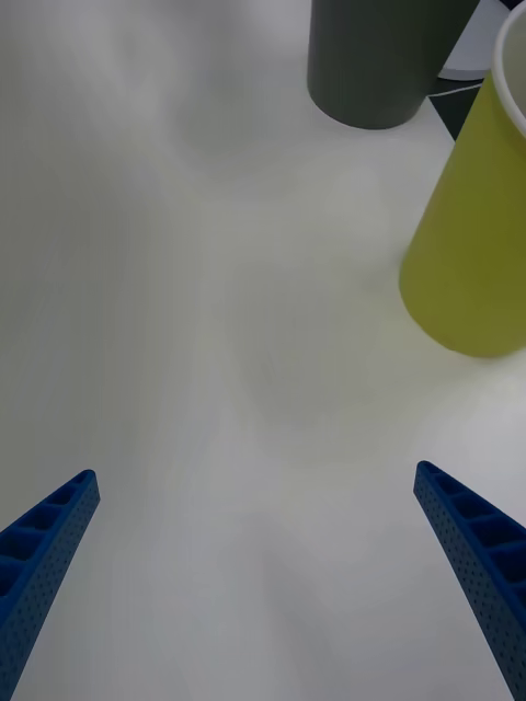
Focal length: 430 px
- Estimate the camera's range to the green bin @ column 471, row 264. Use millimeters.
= 334
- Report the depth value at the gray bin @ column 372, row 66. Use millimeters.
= 469
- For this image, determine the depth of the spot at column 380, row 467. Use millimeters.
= 387
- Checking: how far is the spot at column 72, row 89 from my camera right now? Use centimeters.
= 53.7
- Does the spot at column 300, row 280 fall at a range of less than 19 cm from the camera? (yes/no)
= no
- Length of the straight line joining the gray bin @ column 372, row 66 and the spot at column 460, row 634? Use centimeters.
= 55.8
